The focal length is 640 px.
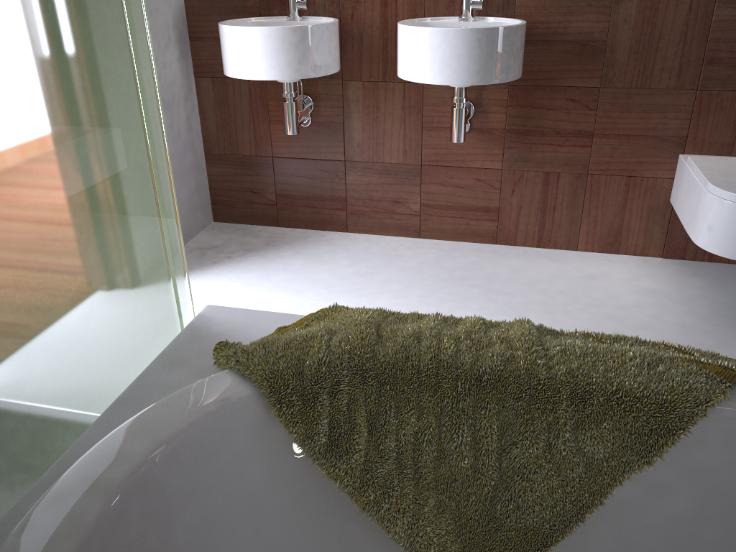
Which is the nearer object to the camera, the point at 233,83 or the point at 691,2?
the point at 691,2

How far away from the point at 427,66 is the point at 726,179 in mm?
975

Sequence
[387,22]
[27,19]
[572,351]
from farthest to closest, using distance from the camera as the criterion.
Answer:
1. [387,22]
2. [572,351]
3. [27,19]

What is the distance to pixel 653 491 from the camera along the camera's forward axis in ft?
3.16

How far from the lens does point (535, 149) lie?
7.88ft

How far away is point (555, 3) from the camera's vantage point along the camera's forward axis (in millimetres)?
2172

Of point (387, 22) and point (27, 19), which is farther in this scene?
point (387, 22)

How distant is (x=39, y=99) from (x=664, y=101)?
2.07 metres

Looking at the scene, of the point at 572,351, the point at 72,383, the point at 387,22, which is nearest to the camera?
the point at 72,383

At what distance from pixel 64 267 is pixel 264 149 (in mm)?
1874

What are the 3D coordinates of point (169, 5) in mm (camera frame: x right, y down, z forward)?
(-741, -1013, 2385)

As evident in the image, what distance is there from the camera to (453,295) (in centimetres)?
222

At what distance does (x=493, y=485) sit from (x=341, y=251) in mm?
1662

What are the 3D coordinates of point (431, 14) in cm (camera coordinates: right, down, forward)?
(23, -94, 228)

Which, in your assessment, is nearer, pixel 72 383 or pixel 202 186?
pixel 72 383

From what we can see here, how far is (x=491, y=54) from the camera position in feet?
6.35

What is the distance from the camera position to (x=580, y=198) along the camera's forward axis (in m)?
2.44

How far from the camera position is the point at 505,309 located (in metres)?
2.13

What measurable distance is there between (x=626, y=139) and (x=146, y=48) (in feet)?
6.02

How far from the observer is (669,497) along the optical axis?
96cm

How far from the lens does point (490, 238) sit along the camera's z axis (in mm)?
2600

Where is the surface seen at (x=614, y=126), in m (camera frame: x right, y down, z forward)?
(0.89, -0.54, 2.30)

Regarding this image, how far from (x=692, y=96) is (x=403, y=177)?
107cm
